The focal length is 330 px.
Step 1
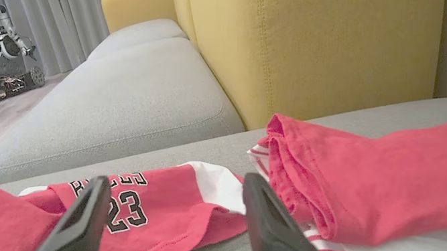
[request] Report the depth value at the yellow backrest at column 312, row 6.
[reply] 51.9 cm.
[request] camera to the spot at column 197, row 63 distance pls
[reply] 99.9 cm.
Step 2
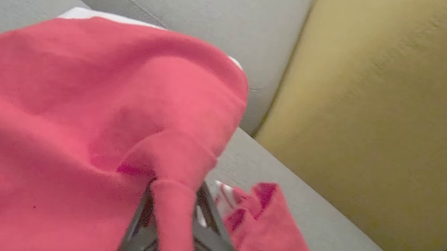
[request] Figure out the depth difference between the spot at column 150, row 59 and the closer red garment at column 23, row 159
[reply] 2.2 cm.
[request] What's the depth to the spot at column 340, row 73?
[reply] 46.1 cm.
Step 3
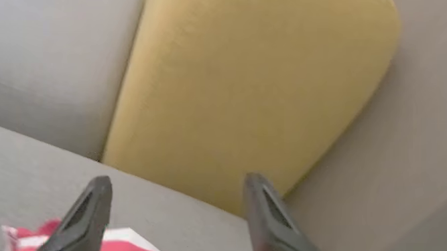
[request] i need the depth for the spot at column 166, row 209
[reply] 37.3 cm.
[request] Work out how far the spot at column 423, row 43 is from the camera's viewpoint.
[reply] 47.2 cm.
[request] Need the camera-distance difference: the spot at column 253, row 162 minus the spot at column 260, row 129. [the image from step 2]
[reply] -20.8 cm.
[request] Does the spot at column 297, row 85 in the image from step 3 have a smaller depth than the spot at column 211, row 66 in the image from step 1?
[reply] Yes.
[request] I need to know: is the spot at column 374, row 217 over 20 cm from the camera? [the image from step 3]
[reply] Yes.
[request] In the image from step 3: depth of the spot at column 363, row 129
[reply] 50.1 cm.
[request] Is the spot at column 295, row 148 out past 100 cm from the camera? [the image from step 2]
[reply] No.
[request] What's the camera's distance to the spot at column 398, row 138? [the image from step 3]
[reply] 44.6 cm.
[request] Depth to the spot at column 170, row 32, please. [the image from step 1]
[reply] 182.7 cm.
